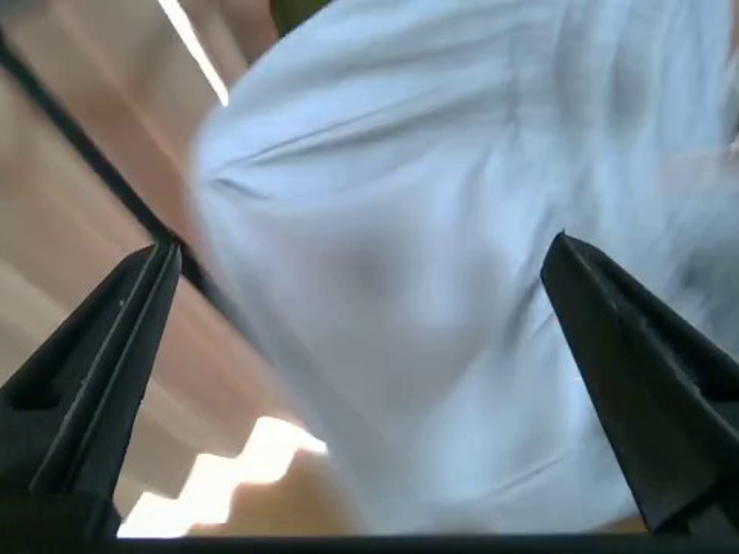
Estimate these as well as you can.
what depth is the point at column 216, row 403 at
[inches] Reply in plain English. The point at column 216, row 403 appears at a camera distance of 40.0 inches.
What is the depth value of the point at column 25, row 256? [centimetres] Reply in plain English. In camera coordinates, the point at column 25, row 256 has a depth of 60.4 centimetres.
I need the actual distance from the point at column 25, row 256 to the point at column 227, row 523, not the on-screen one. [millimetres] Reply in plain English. Measured point to point, the point at column 25, row 256 and the point at column 227, row 523 are 864 millimetres apart.
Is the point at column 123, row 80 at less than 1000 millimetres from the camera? yes
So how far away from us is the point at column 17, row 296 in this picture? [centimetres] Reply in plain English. The camera sees the point at column 17, row 296 at a depth of 62.7 centimetres.
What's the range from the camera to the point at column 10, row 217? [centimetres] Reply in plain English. The point at column 10, row 217 lies at roughly 56.9 centimetres from the camera.
